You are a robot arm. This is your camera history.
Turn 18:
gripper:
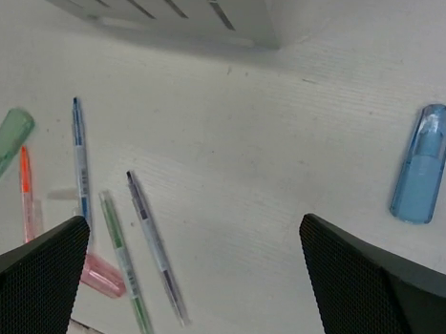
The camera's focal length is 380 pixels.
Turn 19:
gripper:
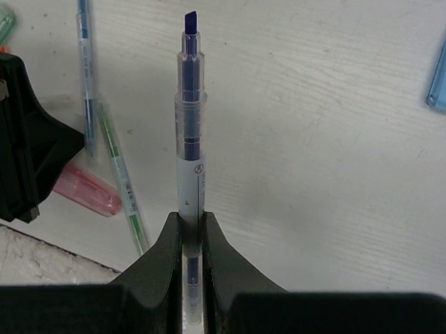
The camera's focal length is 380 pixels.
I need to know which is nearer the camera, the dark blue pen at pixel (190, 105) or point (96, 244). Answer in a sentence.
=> Pretty sure it's the dark blue pen at pixel (190, 105).
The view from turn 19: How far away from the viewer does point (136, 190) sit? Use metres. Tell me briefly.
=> 0.299 m, roughly.
